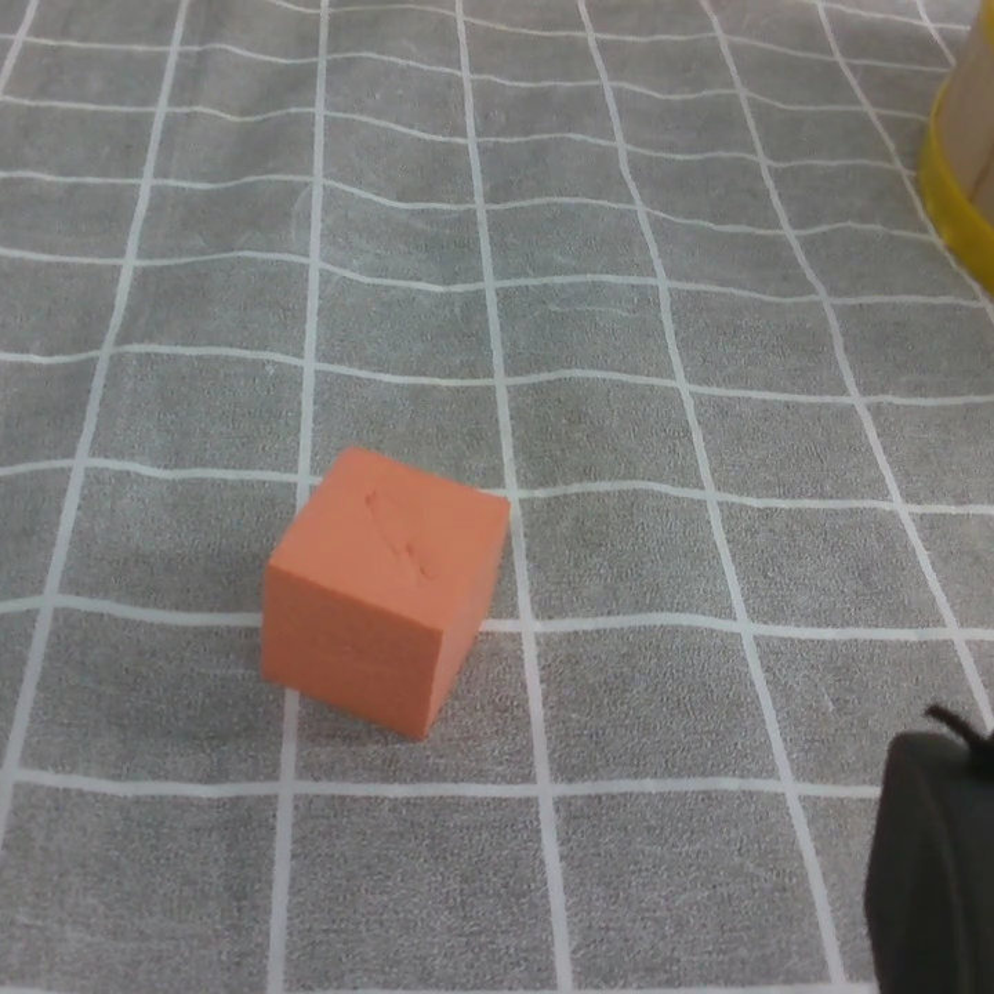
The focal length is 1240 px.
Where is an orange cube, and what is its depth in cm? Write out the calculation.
Position in the image: (385, 557)
Edge pixels: (330, 706), (424, 473)
Size in the image = sqrt((424 - 330)**2 + (706 - 473)**2) = 251 px
Actual size ~ 4.8 cm
Distance from the camera = focal length * actual size / size in the image = 1240 * 4.8 / 251 = 23.7 cm
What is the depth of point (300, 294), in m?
0.326
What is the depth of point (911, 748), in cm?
11.1
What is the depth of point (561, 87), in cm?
43.0
